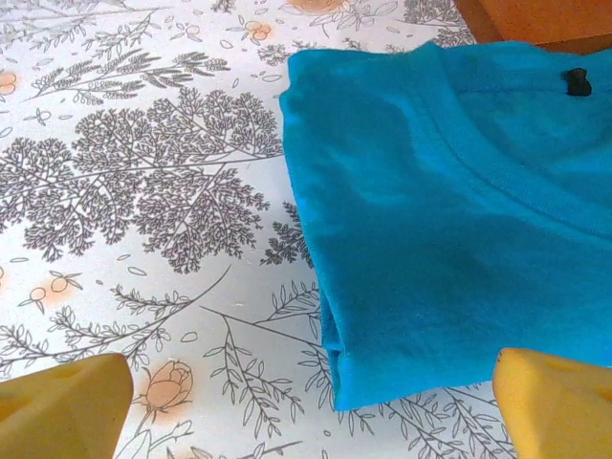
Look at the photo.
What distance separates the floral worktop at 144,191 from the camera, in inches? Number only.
7.2
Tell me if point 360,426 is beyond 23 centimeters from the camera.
no
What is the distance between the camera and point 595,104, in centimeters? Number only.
19.3
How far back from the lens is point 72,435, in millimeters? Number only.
72
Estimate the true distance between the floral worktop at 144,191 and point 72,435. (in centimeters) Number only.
13.0
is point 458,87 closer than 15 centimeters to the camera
no
